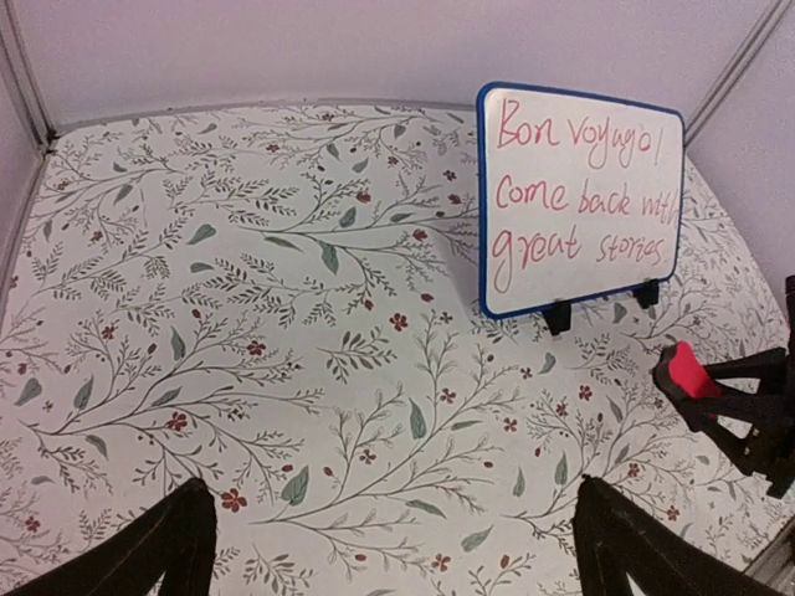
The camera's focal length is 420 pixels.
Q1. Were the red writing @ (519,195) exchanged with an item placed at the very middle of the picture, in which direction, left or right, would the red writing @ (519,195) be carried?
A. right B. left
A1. B.

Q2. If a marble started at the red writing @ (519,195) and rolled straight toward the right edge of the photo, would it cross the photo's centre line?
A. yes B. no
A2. B.

